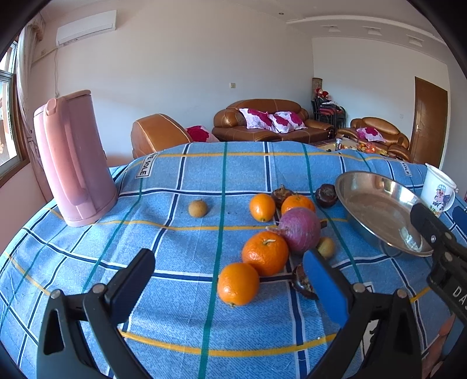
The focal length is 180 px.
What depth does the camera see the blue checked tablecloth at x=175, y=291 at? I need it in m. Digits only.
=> 0.16
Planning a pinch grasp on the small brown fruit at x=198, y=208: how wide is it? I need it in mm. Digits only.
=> 29
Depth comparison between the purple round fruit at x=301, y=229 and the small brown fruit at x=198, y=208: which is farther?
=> small brown fruit
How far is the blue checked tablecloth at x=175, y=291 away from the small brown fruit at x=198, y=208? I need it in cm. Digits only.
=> 13
